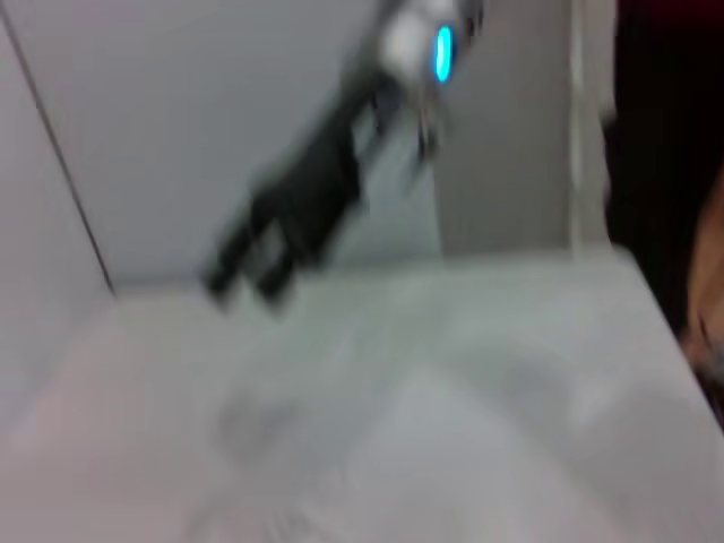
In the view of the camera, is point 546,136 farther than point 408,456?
Yes

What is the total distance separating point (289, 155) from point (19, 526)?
41.6cm

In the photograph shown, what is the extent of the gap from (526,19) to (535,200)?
456 millimetres

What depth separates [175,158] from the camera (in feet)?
2.364

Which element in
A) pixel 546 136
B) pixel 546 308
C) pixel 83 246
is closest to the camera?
pixel 546 308

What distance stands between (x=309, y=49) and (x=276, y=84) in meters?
0.047

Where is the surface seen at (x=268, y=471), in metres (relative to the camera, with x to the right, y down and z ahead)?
(-0.064, 0.148, 0.520)

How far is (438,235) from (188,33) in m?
0.329

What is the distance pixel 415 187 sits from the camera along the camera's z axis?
2.434ft

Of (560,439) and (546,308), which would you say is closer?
(560,439)

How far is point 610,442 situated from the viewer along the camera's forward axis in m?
0.497

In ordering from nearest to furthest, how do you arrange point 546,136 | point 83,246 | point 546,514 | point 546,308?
point 546,514 → point 546,308 → point 83,246 → point 546,136

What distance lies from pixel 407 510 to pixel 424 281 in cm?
28.9

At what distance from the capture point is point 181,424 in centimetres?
57.9

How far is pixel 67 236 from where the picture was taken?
718mm

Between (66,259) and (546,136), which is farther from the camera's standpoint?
(546,136)

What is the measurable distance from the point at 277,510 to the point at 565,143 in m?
1.445

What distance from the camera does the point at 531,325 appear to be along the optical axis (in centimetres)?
62.4

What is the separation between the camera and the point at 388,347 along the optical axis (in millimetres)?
626

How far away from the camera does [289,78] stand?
68.5 cm

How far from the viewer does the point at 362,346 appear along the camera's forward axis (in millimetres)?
634

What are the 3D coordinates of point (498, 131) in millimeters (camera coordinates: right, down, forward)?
(355, -353, 1710)

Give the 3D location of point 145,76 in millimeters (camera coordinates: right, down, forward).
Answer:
(-204, -194, 679)
